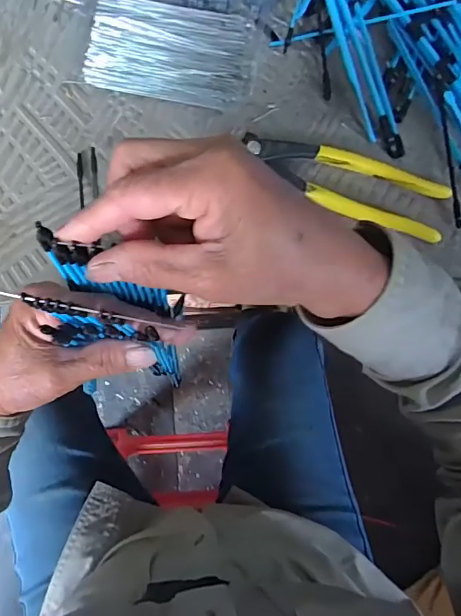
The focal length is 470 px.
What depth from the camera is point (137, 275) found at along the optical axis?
201mm

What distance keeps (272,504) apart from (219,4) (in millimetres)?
478

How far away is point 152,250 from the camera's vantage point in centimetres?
19.9

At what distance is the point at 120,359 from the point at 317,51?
0.297m

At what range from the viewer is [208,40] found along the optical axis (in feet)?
1.213

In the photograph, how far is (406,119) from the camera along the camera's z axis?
0.388m

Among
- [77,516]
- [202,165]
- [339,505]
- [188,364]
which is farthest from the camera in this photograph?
[188,364]

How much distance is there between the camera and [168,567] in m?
0.388

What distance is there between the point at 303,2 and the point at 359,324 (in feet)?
0.910

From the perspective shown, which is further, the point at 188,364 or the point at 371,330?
the point at 188,364

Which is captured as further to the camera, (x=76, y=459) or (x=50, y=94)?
(x=76, y=459)

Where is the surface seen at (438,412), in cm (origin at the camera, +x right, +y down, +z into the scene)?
(10.8, 5.6, 26.3)

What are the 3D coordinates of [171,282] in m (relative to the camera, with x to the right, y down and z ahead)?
(-0.027, -0.011, 0.200)

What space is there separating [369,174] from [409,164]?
0.048m

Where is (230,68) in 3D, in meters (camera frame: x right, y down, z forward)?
(-0.002, -0.188, 0.368)

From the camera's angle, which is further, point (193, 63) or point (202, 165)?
point (193, 63)

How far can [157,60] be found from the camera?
1.195 feet

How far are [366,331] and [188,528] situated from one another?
293 mm

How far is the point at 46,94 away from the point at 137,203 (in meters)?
0.229

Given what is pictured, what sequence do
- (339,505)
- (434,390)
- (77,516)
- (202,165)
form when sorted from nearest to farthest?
(202,165), (434,390), (77,516), (339,505)

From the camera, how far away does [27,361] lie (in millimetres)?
247

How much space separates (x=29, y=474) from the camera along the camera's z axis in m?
0.469

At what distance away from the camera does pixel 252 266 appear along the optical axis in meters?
0.196
